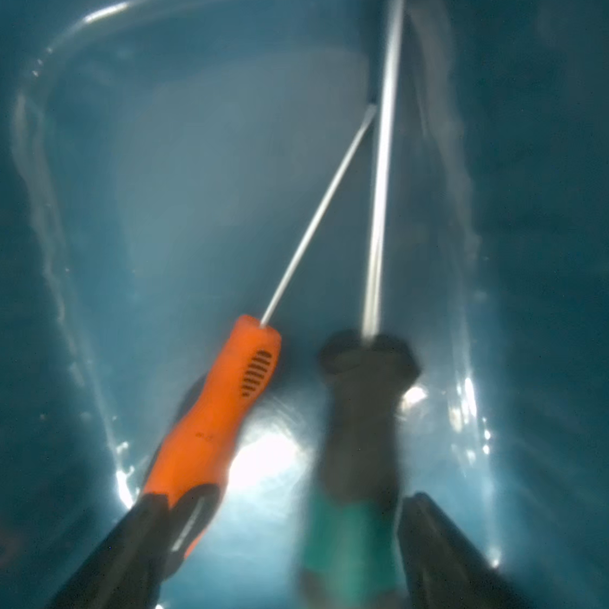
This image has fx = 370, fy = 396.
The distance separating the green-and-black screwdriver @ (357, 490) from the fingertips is 2.0 cm.
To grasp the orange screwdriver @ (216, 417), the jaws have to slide left.
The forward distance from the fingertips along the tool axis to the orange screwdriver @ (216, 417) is 1.5 cm.
